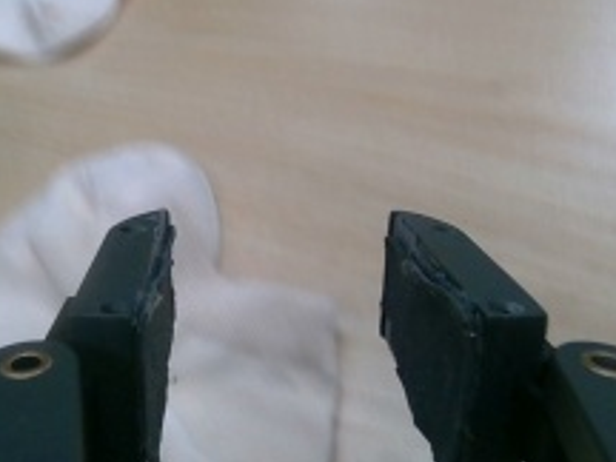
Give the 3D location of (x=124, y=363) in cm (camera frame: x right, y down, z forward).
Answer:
(-2.1, 1.5, 6.9)

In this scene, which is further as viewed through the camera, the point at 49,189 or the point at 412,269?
the point at 49,189

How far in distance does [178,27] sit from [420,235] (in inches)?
7.60

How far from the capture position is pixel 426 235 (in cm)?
9.4

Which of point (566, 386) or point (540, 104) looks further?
point (540, 104)

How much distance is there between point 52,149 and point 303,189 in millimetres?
95

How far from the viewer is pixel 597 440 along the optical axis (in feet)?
0.20

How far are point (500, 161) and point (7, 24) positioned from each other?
211 mm

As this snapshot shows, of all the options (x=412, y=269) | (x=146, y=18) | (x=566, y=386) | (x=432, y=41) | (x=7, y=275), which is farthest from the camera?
(x=146, y=18)

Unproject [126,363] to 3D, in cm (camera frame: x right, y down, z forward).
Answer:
(-2.1, 1.5, 6.9)

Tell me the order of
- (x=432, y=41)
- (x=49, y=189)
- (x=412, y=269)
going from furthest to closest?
(x=432, y=41), (x=49, y=189), (x=412, y=269)

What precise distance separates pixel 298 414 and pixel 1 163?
5.74 inches

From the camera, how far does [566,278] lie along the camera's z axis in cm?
16.6

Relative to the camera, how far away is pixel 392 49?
0.23 meters

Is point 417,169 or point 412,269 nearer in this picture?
point 412,269

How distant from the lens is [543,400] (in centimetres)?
7.4

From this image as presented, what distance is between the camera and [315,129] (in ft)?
0.68

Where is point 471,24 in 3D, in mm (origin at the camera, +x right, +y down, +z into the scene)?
(58, -75, 232)

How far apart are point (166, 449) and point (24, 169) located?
120mm

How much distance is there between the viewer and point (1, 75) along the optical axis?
0.25 m

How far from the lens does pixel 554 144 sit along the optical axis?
0.19 meters

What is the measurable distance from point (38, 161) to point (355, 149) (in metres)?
0.11

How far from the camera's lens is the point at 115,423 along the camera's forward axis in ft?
0.23
